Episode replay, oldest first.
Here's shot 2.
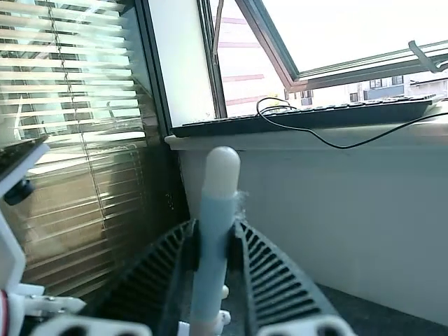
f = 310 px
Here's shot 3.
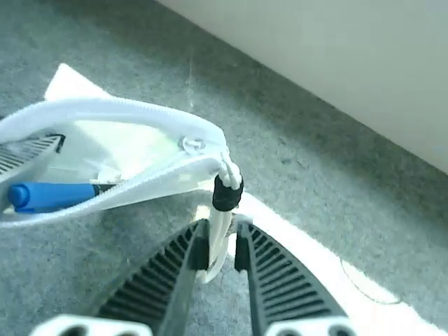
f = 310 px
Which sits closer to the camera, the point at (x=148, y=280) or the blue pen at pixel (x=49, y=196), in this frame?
The point at (x=148, y=280).
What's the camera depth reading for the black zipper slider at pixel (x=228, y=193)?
188 mm.
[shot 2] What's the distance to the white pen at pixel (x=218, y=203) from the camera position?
118 mm.
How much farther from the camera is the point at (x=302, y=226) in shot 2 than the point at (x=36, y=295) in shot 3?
261 mm.
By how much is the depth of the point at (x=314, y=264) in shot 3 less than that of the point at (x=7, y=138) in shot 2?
223 mm.
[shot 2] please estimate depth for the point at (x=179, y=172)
750 mm.
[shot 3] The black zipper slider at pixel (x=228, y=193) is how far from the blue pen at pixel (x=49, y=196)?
97 mm.
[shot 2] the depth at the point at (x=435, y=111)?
341 mm.
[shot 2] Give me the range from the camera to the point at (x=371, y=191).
431 mm.
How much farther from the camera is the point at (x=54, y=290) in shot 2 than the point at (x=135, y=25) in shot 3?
99 mm.
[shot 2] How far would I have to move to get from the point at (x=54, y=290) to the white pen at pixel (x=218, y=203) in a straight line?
613 mm.
